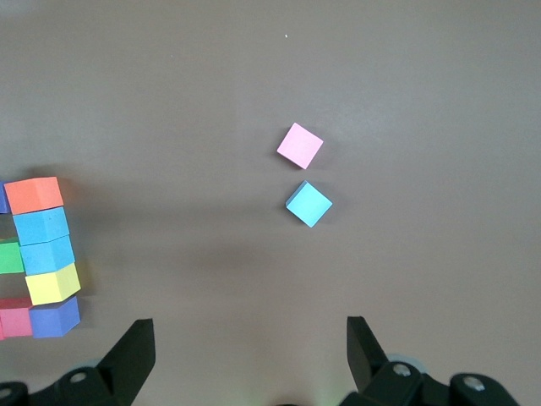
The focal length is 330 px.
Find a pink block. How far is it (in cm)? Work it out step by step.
Location: (299, 147)
Edges: (286, 137), (314, 155)
Size in the image = √((314 - 286)² + (155 - 137)²) = 33 px
Actual size ≈ 6.0 cm
Depth = focal length × actual size / size in the image = 330 × 6.0 / 33 = 60.0 cm
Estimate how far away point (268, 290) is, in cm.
68.2
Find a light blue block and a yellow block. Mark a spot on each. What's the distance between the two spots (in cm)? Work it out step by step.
Light blue block: pixel (44, 257), depth ≈ 61.8 cm
Yellow block: pixel (55, 287), depth ≈ 62.8 cm
Difference in the image plane ≈ 6.1 cm
Depth difference = 62.8 - 61.8 = 1.0 cm
Total distance = √(difference in the image plane² + depth difference²) = √(6.1² + 1.0²) = 6.2 cm
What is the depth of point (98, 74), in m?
0.63
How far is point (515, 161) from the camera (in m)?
0.62
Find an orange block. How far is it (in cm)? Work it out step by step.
Location: (38, 194)
Edges: (30, 178), (36, 211)
Size in the image = √((36 - 30)² + (211 - 178)²) = 34 px
Actual size ≈ 6.1 cm
Depth = focal length × actual size / size in the image = 330 × 6.1 / 34 = 59.2 cm
